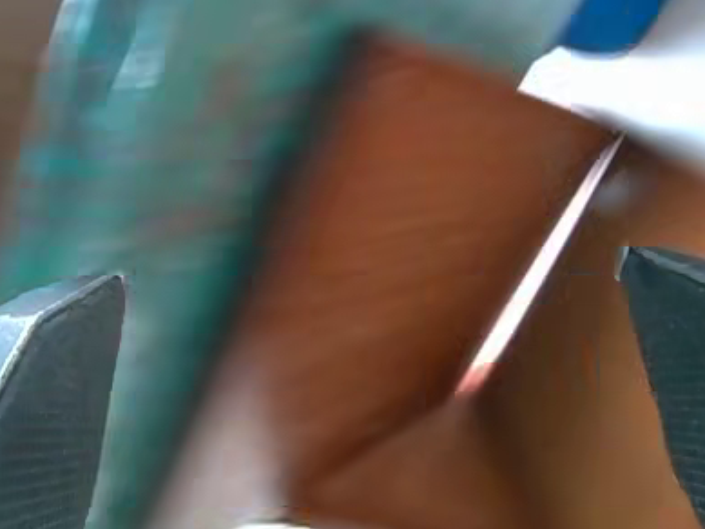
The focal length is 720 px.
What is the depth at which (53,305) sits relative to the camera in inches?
3.11

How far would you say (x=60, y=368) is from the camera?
0.251 ft

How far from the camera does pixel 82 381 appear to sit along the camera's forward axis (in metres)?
0.084

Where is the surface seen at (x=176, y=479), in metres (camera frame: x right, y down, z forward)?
(-0.047, 0.058, 0.190)

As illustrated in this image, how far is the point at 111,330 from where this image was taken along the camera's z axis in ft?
0.313

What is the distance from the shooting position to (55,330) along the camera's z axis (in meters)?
0.076

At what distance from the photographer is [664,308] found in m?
0.096

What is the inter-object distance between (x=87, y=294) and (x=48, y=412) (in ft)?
0.059

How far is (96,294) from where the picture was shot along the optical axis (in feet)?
0.296

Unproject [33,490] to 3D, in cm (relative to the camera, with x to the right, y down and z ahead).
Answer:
(-3.2, 2.3, 7.1)

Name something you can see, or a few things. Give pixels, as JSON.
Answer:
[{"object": "book", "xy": [183, 120]}]

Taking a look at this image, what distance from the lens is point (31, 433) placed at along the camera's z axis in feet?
0.229
